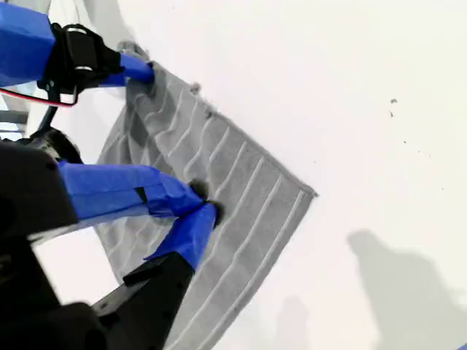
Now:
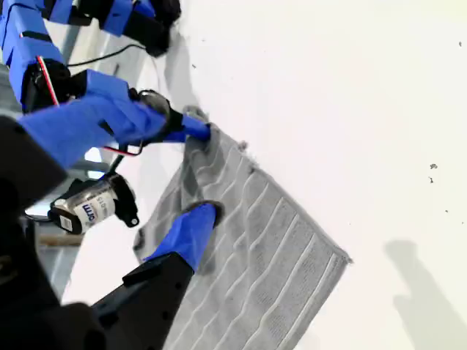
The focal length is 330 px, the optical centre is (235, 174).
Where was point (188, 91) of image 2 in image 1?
[118, 23]
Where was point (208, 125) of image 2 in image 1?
[150, 64]
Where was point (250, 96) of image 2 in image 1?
[197, 32]
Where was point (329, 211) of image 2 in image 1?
[293, 151]
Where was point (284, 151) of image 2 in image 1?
[243, 92]
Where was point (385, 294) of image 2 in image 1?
[350, 221]
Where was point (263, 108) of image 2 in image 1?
[214, 45]
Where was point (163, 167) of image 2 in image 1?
[101, 115]
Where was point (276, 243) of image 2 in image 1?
[241, 186]
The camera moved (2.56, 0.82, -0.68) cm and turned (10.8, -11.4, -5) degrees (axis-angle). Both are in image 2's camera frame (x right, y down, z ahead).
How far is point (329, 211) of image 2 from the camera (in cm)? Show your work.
In image 1: (293, 151)
Lens distortion: small
With the camera's turn undone = (293, 151) rotated by (-10.8, 11.4, 5) degrees = (364, 223)
Shift in x = 364 - 329 = 35 px
Pixels from centre = 364 - 235 = 129 px
Depth = (focal length * move right - pixels from centre * move ahead) / shift = (330 * 2.56 - 129 * (-0.68)) / 35 = (844.8 - (-87.72)) / 35 = 932.52 / 35 = 26.6 cm
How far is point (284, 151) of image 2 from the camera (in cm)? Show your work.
In image 1: (243, 92)
Lens distortion: small
With the camera's turn undone = (243, 92) rotated by (-10.8, 11.4, 5) degrees = (313, 159)
Shift in x = 313 - 284 = 29 px
Pixels from centre = 313 - 235 = 78 px
Depth = (focal length * move right - pixels from centre * move ahead) / shift = (330 * 2.56 - 78 * (-0.68)) / 29 = (844.8 - (-53.04)) / 29 = 897.84 / 29 = 31.0 cm
